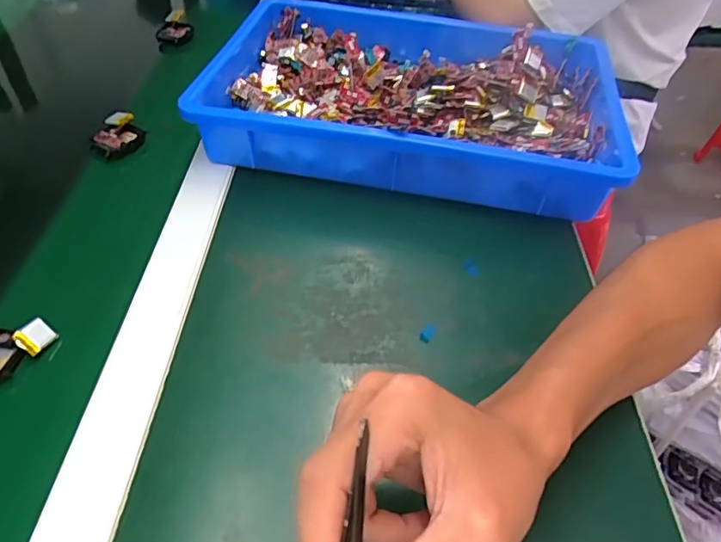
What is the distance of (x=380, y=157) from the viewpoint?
437 mm

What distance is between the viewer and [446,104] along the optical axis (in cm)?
52.2

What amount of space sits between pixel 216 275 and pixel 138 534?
18.2 cm

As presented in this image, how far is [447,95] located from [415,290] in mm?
220

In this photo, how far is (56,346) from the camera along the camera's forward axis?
1.170 feet

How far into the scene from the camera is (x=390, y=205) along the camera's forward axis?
0.469 meters

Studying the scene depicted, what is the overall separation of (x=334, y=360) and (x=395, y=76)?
32.9 cm

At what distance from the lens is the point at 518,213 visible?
18.02 inches

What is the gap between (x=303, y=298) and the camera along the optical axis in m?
0.386

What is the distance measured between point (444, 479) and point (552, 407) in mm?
79

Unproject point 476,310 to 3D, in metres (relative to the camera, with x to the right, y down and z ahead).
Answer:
(0.084, 0.028, 0.389)

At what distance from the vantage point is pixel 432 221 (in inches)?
18.06

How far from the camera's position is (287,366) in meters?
0.348

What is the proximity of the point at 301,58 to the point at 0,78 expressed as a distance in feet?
6.494

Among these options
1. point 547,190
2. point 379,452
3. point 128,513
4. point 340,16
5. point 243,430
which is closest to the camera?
point 379,452

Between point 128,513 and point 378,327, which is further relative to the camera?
point 378,327

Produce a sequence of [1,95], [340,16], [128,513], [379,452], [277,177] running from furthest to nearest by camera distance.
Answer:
1. [1,95]
2. [340,16]
3. [277,177]
4. [128,513]
5. [379,452]

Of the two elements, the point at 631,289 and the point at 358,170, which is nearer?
the point at 631,289

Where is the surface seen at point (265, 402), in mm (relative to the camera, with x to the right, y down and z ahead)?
(-58, 80, 329)

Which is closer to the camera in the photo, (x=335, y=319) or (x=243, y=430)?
(x=243, y=430)

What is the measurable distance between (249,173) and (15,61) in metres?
2.079

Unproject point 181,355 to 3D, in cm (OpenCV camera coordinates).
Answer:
(-11.7, 5.5, 34.8)

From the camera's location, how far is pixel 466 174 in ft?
1.427
